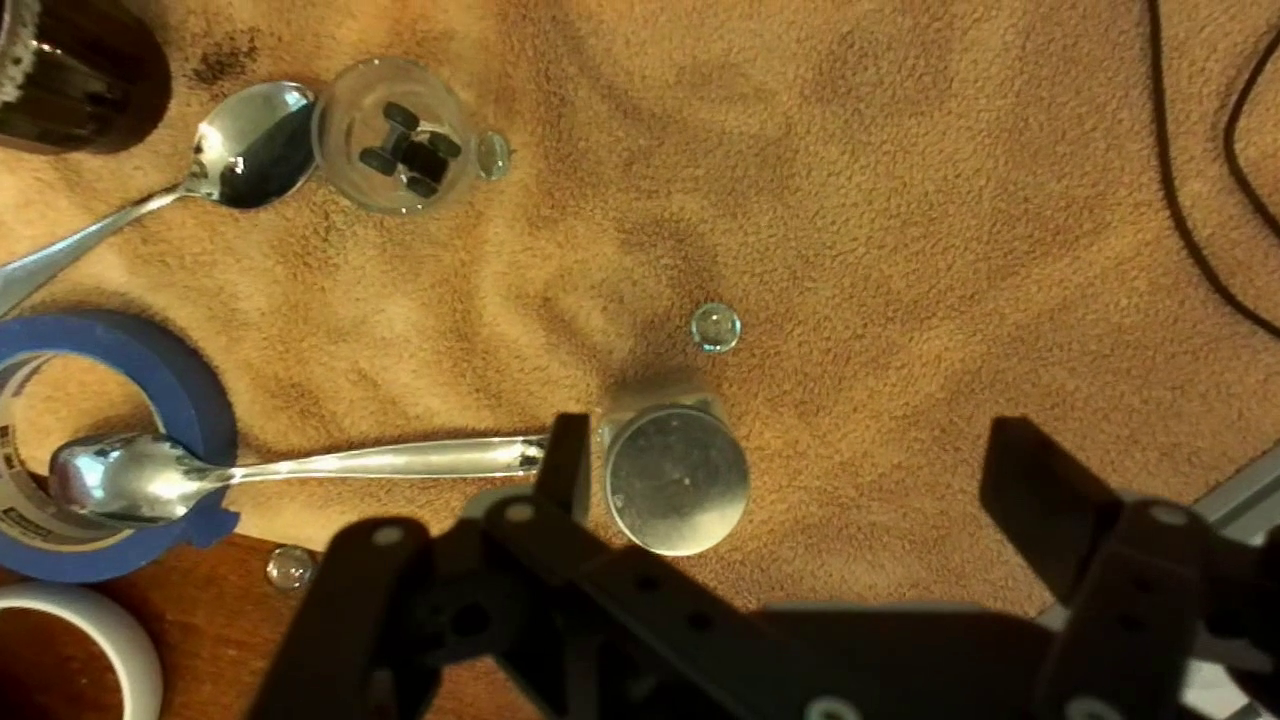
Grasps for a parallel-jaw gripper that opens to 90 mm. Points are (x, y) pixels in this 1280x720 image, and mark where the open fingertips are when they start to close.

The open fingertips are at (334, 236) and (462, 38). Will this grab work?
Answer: Yes

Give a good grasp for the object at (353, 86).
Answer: [[358, 232], [460, 58]]

